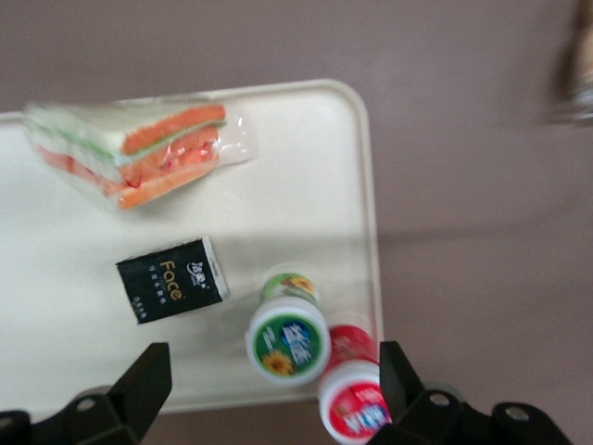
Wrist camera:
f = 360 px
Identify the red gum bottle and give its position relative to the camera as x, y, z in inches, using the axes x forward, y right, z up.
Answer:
[9.4, 1.4, -4.6]
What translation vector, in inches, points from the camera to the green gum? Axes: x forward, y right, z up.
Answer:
[9.1, -0.3, -3.0]
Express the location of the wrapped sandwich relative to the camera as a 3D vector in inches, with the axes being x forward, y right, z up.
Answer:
[7.8, -3.7, 1.6]
